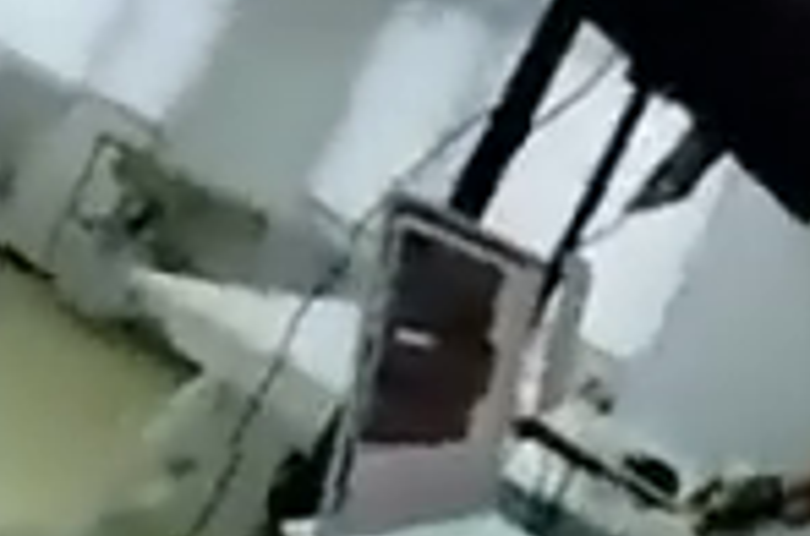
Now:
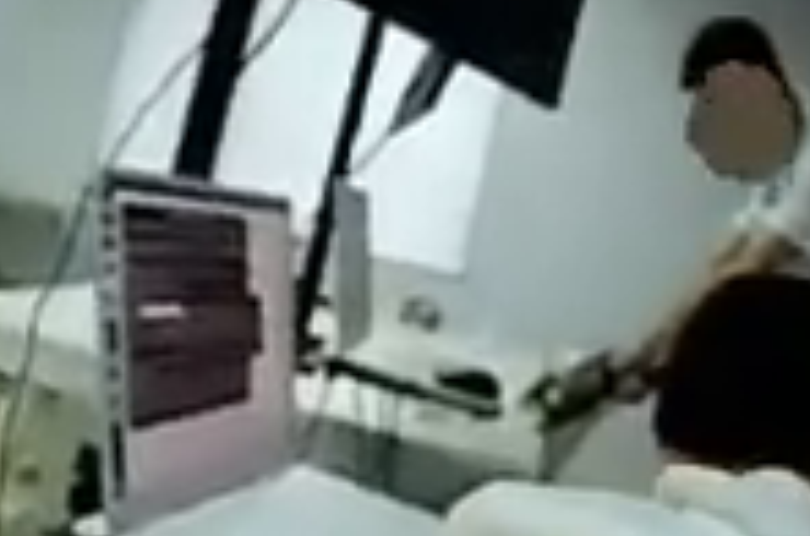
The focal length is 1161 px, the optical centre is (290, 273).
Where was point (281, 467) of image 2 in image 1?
[482, 511]
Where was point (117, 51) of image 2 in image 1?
[354, 76]
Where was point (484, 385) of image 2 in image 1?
[663, 477]
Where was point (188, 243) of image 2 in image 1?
[447, 279]
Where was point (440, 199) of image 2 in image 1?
[653, 288]
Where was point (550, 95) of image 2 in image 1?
[807, 211]
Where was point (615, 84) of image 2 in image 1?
out of view
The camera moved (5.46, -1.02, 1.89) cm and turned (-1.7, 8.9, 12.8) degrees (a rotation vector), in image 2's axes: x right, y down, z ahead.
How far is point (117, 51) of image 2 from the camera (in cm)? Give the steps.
Same point in image 1: (354, 76)
Lens distortion: small
Corrected for the turn = (354, 76) rotated by (1.7, -8.9, -12.8) degrees = (125, 50)
Shift in x = 125 - 117 = 8 px, too small to triangulate
Estimated depth ~ 470.3 cm
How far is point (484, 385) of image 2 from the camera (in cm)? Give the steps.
Same point in image 1: (663, 477)
Lens distortion: too large to triangulate
Estimated depth ~ 159.5 cm
